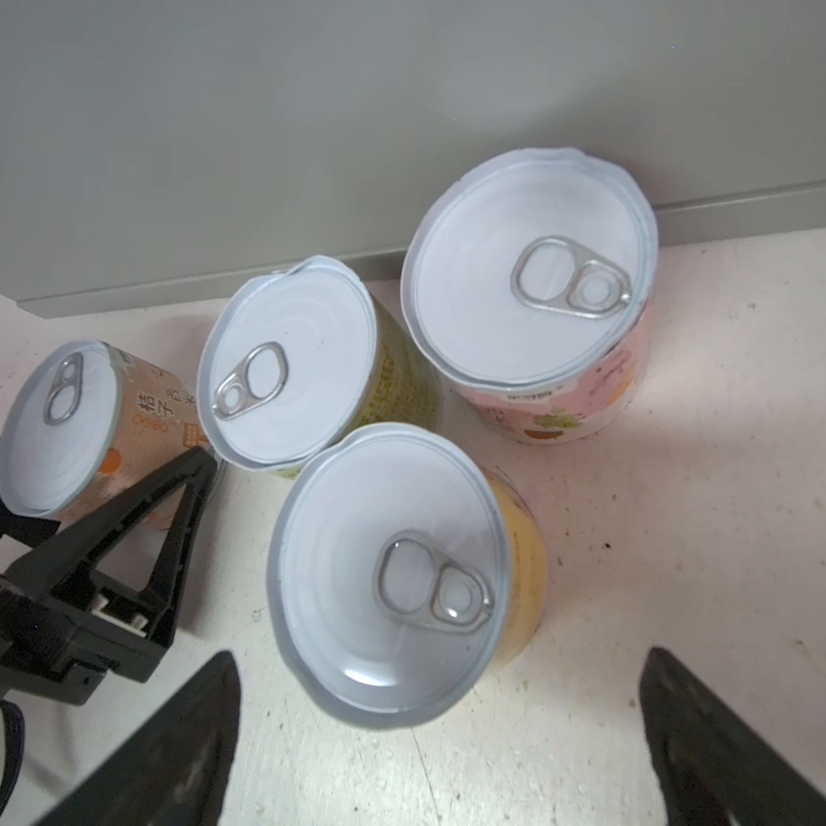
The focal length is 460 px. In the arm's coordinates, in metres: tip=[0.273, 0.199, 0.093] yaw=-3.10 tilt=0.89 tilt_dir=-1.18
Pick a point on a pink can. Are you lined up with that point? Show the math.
Pink can: pixel (530, 262)
Spot straight below the gripper: (462, 661)
Offset right in the picture ≈ 0.025 m
Offset up in the picture ≈ 0.100 m
Picture right, in the arm's axes = (cos(yaw), sin(yaw)) = (cos(-3.10), sin(-3.10)) = (-0.999, -0.042)
Picture up, in the arm's axes = (-sin(yaw), cos(yaw)) = (0.042, -0.999)
Move = offset right × picture right + offset up × picture up = 0.025 × (-0.999, -0.042) + 0.100 × (0.042, -0.999) = (-0.021, -0.101) m
New position = tip + move = (0.273, 0.199) + (-0.021, -0.101) = (0.252, 0.098) m
Length of the move = √((-0.021)² + (-0.101)²) = 0.103 m
Lined up (within 0.02 m)? 0.103 ≥ 0.02, so no
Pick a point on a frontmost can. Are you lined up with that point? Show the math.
Frontmost can: pixel (406, 563)
Spot straight below the gripper: (462, 661)
Offset right in the picture ≈ -0.015 m
Offset up in the picture ≈ 0.022 m
Picture right, in the arm's axes = (cos(yaw), sin(yaw)) = (cos(-3.10), sin(-3.10)) = (-0.999, -0.042)
Picture up, in the arm's axes = (-sin(yaw), cos(yaw)) = (0.042, -0.999)
Move = offset right × picture right + offset up × picture up = -0.015 × (-0.999, -0.042) + 0.022 × (0.042, -0.999) = (0.016, -0.021) m
New position = tip + move = (0.273, 0.199) + (0.016, -0.021) = (0.289, 0.178) m
Length of the move = √(0.016² + (-0.021)²) = 0.026 m
Lined up (within 0.02 m)? 0.026 ≥ 0.02, so no
